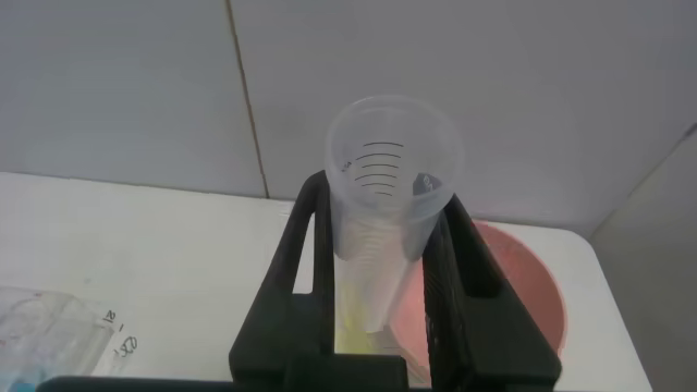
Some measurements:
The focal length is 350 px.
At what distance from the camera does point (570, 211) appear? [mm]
Approximately 407 mm
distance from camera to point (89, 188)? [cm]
Approximately 44.8 cm
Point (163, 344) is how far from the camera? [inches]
Approximately 12.8 in
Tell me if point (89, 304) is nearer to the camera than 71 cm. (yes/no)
Yes
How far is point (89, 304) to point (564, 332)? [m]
Approximately 0.427 m
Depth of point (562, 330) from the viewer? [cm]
Approximately 26.6 cm
